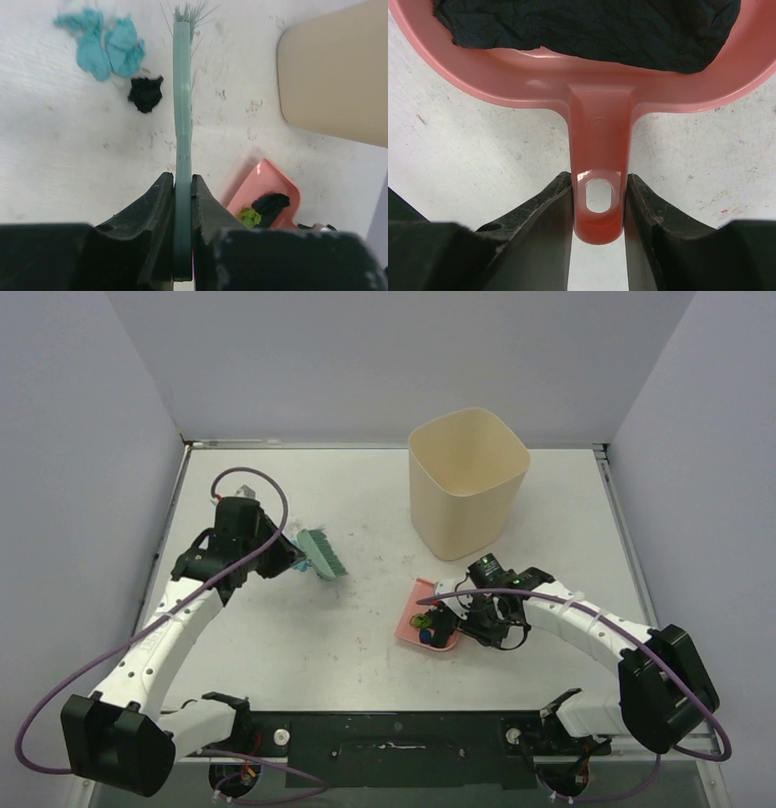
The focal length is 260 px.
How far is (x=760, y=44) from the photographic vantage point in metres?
0.098

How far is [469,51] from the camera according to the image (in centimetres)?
11.6

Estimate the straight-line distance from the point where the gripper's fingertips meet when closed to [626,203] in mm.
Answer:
56

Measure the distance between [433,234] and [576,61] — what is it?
0.350 ft

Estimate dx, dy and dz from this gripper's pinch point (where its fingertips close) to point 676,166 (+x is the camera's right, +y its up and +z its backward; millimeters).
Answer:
(57, 3, -30)

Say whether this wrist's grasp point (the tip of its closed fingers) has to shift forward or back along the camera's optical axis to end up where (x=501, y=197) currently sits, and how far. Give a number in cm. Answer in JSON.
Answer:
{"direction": "forward", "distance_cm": 4.5}

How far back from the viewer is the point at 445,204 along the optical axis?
0.199 m

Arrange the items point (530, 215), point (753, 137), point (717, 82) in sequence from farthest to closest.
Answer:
point (753, 137) > point (717, 82) > point (530, 215)

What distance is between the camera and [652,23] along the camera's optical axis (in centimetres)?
10.6

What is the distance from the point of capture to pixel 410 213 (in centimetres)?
20.4

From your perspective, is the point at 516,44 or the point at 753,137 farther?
the point at 753,137

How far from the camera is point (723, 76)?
107 mm

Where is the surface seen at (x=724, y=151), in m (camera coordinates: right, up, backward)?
(0.097, -0.004, -0.172)

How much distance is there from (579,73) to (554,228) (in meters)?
0.077

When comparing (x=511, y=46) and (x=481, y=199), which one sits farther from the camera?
(x=481, y=199)

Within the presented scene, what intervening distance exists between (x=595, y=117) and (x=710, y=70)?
5.7 centimetres

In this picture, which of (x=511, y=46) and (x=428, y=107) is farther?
(x=428, y=107)

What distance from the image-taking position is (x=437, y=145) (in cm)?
16.9

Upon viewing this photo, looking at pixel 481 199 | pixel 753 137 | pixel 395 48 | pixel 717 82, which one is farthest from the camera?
pixel 481 199

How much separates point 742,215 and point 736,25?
6.42 inches

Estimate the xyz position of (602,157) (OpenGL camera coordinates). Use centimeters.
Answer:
(1.0, -0.5, -12.0)

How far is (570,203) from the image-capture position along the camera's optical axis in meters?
0.095

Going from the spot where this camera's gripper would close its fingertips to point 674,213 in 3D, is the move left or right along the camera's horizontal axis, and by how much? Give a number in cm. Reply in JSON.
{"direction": "right", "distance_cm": 1.9}

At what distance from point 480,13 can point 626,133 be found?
80 mm

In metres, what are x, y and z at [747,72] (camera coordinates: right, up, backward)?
(0.065, 0.028, -0.097)

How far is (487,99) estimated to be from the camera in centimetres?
10.7

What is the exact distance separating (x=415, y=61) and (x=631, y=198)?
12.7cm
